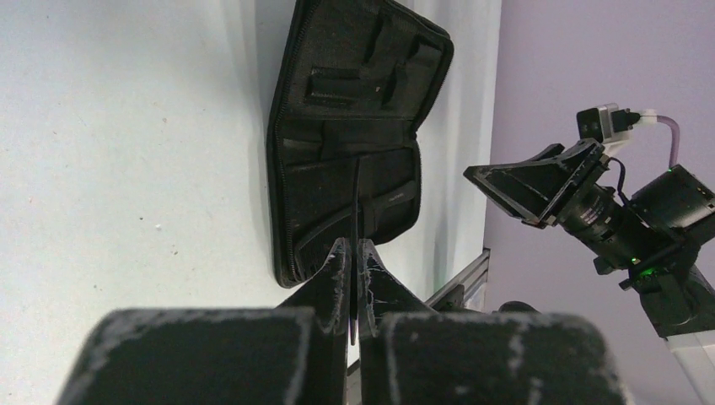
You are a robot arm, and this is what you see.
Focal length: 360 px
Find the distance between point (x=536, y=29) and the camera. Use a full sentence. The distance from the camera to point (x=536, y=29) is 70.9 centimetres.
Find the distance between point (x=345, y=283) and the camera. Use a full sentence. The distance from the camera to point (x=345, y=283) is 9.7 centimetres.
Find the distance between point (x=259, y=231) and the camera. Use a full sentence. The distance from the camera to point (x=259, y=231) is 24.1 centimetres.
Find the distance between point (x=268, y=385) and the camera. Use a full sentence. The distance from the camera to point (x=268, y=385) is 3.0 centimetres.
